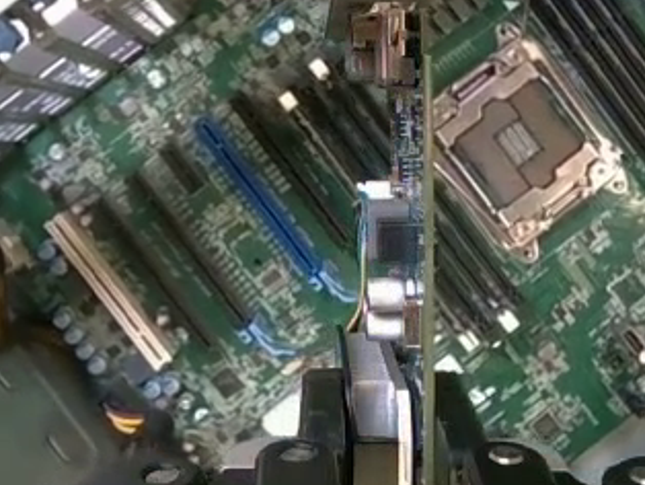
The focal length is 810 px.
### Judging by the image, how wide do you think the CPU socket is?
(a) 0.109m
(b) 0.074m
(b)

